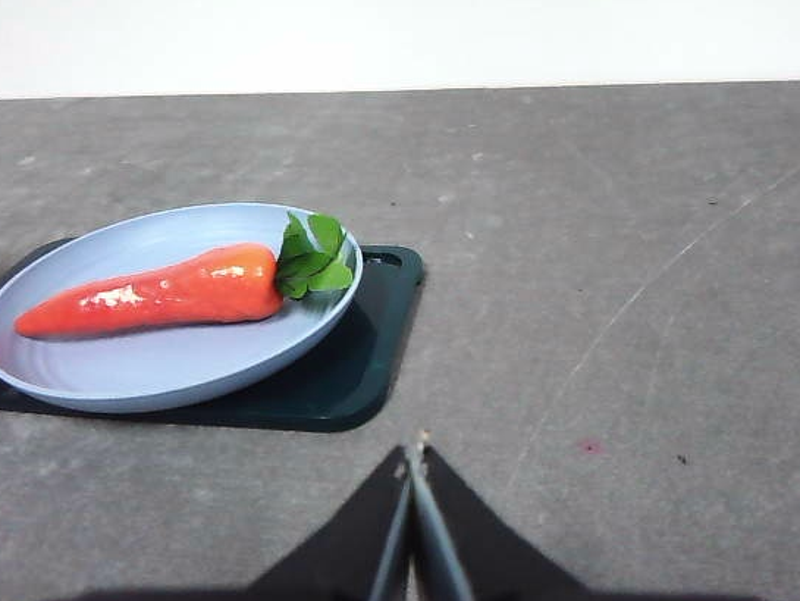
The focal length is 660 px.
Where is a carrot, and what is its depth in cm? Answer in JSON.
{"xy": [229, 284], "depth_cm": 34.0}
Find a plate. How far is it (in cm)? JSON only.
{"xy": [173, 366], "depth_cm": 33.5}
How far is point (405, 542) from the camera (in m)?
0.111
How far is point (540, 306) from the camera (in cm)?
37.1
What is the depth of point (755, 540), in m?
0.240
